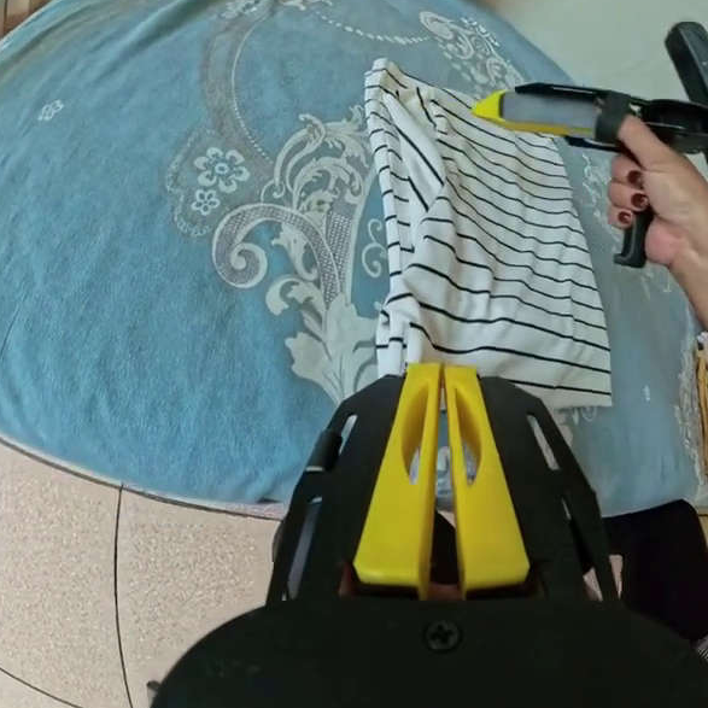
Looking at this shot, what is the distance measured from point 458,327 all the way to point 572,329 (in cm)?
18.5

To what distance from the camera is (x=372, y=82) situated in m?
0.423

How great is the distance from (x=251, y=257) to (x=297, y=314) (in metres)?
0.071

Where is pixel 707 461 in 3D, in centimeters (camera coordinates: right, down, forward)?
(118.3, 36.1, 68.6)

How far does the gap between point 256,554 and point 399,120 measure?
1.155m

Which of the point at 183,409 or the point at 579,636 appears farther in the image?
the point at 183,409

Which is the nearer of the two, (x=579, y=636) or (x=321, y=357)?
(x=579, y=636)

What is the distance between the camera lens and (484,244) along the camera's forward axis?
0.387 m

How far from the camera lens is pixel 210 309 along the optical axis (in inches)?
11.42

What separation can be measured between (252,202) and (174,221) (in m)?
0.080

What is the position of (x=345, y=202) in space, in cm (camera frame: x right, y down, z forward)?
(-1.6, -17.2, 37.2)

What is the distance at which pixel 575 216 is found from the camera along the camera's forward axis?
1.611 feet

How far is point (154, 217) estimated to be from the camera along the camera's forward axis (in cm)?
28.7

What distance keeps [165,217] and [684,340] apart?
1.399 meters

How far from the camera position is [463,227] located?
0.367 metres

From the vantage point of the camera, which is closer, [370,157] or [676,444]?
[370,157]

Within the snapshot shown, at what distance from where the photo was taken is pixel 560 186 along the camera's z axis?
1.681ft

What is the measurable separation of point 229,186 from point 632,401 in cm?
77.4

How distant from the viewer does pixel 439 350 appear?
1.028 ft

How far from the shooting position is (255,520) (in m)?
0.987

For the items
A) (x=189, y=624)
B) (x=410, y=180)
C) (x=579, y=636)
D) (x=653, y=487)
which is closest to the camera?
(x=579, y=636)

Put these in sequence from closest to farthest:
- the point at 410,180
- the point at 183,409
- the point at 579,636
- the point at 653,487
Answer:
1. the point at 579,636
2. the point at 183,409
3. the point at 410,180
4. the point at 653,487

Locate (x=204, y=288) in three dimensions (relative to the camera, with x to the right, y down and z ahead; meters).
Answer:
(-0.135, -0.058, 0.292)
